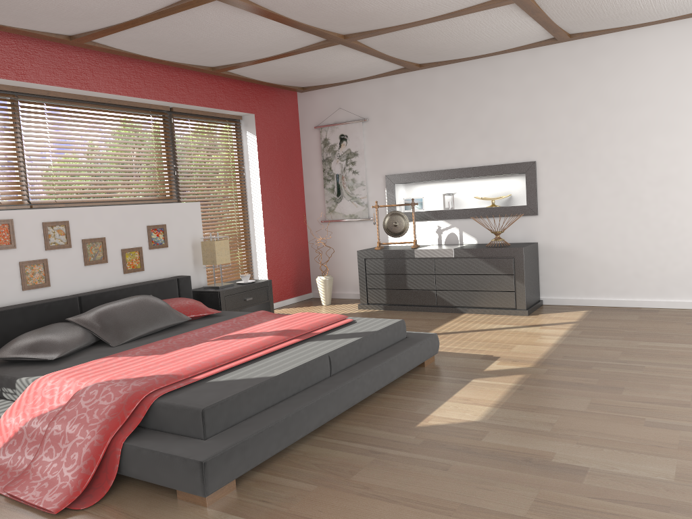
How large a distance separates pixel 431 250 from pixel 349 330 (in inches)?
87.4

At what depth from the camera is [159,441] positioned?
242 centimetres

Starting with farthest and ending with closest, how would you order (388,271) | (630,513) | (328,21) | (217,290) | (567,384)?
(388,271)
(217,290)
(328,21)
(567,384)
(630,513)

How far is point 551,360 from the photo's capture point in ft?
12.6

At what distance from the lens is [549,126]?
18.2 ft

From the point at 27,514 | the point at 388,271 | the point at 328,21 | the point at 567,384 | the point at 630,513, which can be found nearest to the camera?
the point at 630,513

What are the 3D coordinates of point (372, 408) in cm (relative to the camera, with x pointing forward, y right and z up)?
(318, 14, -79)

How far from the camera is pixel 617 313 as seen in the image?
5.15 m

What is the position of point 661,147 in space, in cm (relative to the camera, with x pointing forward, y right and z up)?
(510, 268, 95)

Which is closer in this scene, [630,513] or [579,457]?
[630,513]

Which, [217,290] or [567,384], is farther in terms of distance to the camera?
[217,290]

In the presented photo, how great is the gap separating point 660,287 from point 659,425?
114 inches

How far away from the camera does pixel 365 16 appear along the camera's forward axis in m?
4.01

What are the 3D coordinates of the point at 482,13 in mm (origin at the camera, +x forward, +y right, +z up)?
(4269, 970, 1750)

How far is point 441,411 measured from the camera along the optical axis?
3064 mm

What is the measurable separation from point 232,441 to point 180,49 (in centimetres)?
324

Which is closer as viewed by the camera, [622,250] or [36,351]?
[36,351]

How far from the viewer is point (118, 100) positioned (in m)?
5.09

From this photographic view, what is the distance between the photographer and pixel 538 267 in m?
5.67

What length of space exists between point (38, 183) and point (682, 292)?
5.30 m

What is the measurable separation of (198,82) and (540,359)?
3946mm

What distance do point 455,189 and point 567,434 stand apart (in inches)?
158

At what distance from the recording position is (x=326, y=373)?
10.3 ft
